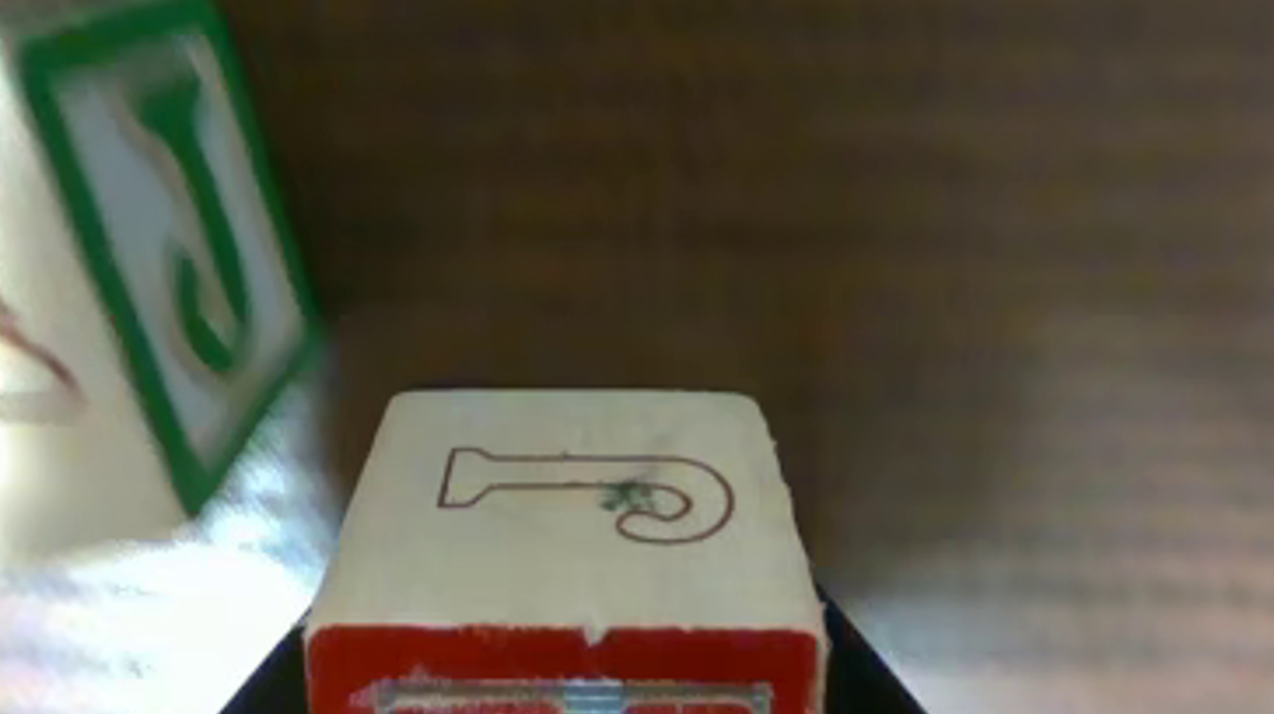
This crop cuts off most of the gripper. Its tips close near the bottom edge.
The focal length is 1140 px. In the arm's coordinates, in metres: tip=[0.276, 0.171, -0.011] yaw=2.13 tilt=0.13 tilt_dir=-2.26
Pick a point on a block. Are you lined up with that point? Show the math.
Block: at (568, 645)
Spot straight below the gripper: (553, 649)
Gap right in the picture ≈ 0.002 m
Gap up in the picture ≈ 0.021 m
Picture right, in the arm's axes = (cos(yaw), sin(yaw)) = (cos(2.13), sin(2.13)) = (-0.531, 0.848)
Picture up, in the arm's axes = (-sin(yaw), cos(yaw)) = (-0.848, -0.531)
Move = gap right × picture right + gap up × picture up = 0.002 × (-0.531, 0.848) + 0.021 × (-0.848, -0.531) = (-0.019, -0.009) m
Goal = tip + move = (0.276, 0.171) + (-0.019, -0.009) = (0.257, 0.162) m
Length of the move = √((-0.019)² + (-0.009)²) = 0.021 m
Lined up (within 0.02 m)? 0.021 ≥ 0.02, so no
